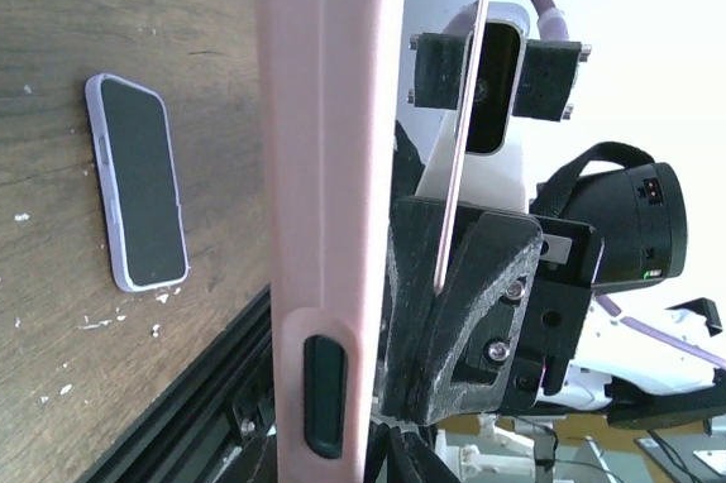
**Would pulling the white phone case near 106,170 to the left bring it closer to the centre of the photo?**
no

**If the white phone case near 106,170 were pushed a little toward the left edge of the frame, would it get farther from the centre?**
yes

